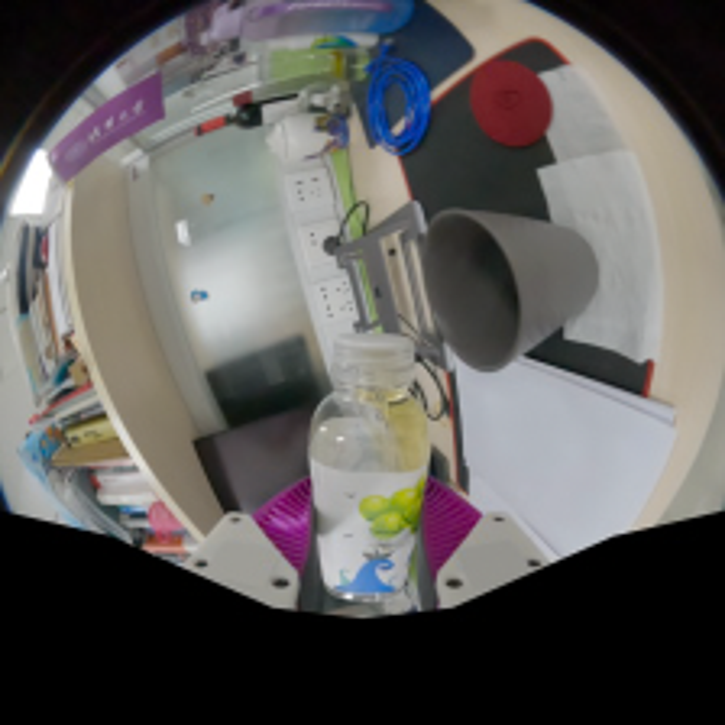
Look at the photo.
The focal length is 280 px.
Prompt: Compute the norm of the vector from the surface at <542, 370> to the surface at <331, 522>. (in inches)
Response: 8.1 inches.

Prompt: distance from camera to the surface at <406, 445>? (in inches)
Response: 4.0 inches.

Prompt: Find the grey cup and give the pixel.
Response: <496, 283>

